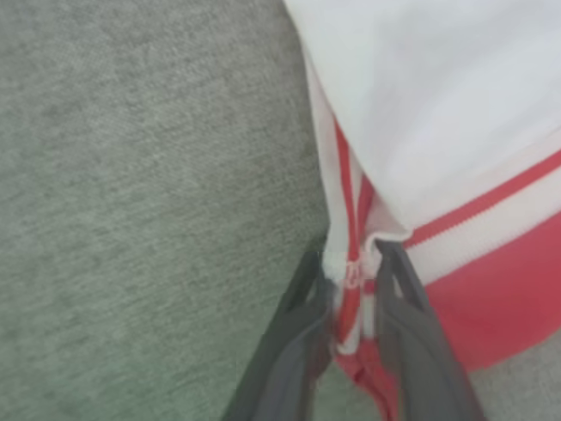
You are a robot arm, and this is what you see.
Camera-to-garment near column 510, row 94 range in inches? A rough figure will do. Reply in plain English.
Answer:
The image puts the garment near column 510, row 94 at a depth of 4 inches.
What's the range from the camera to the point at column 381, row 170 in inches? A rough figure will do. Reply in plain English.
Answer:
The estimated depth of the point at column 381, row 170 from the camera is 4 inches.
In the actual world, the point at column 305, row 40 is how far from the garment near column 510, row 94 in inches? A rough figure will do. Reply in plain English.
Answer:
The garment near column 510, row 94 lies at a distance from the point at column 305, row 40 of about 2 inches.
